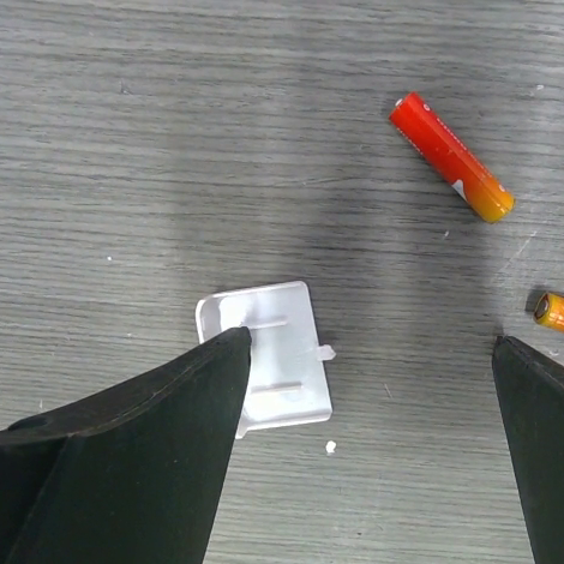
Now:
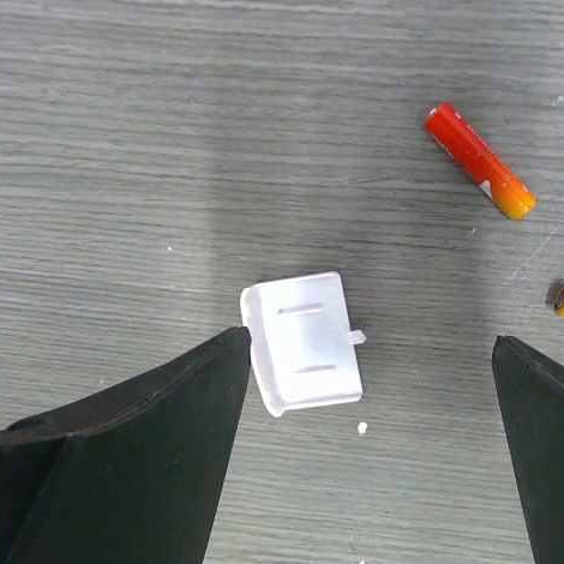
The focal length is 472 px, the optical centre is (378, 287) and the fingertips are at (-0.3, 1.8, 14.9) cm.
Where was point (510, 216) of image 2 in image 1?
[486, 219]
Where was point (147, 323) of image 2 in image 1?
[88, 340]
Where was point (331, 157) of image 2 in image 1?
[287, 155]
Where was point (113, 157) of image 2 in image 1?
[38, 156]
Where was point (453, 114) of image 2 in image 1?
[421, 106]
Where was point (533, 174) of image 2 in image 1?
[510, 172]
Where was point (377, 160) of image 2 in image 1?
[338, 157]
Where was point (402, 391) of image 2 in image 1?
[373, 408]
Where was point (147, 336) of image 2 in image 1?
[89, 354]
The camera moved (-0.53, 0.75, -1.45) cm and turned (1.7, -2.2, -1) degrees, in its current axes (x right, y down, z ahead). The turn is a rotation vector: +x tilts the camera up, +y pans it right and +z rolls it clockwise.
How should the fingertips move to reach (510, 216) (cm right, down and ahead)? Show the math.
Same point in image 1: (486, 219)
Lens distortion: small
Corrected for the turn = (486, 219) rotated by (-1.7, 2.2, 1) degrees = (506, 235)
Shift in y = 235 - 216 = 19 px
Pixels from centre = 235 - 287 = -52 px
Depth = (focal length · move down - pixels from centre · move ahead) / shift = (472 · 0.75 - (-52) · (-1.45)) / 19 = (354 - 75.4) / 19 = 278.6 / 19 = 14.7 cm
Right of the camera = (x - centre x) · depth / focal length = (510 - 378) · 14.7 / 472 = 4.1 cm
Down from the camera = (y - centre y) · depth / focal length = (216 - 287) · 14.7 / 472 = -2.2 cm
From the fingertips = (right, down, depth) - fingertips = (4.1, -2.2, 14.7) - (-0.3, 1.8, 14.9) = (4.4, -4.0, -0.2) cm
If I closed now, would that point be between the fingertips? no
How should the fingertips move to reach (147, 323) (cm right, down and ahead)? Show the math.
Same point in image 1: (88, 340)
Lens distortion: small
Corrected for the turn = (88, 340) rotated by (-1.7, 2.2, 1) degrees = (110, 348)
Shift in x = 110 - 147 = -37 px
Pixels from centre = 110 - 378 = -268 px
Depth = (focal length · move right - pixels from centre · move ahead) / shift = (472 · (-0.53) - (-268) · (-1.45)) / (-37) = (-250.16 - 388.6) / (-37) = -638.76 / (-37) = 17.3 cm
Right of the camera = (x - centre x) · depth / focal length = (147 - 378) · 17.3 / 472 = -8.5 cm
Down from the camera = (y - centre y) · depth / focal length = (323 - 287) · 17.3 / 472 = 1.3 cm
From the fingertips = (right, down, depth) - fingertips = (-8.5, 1.3, 17.3) - (-0.3, 1.8, 14.9) = (-8.2, -0.5, 2.4) cm
If I closed now, would that point be between the fingertips? no
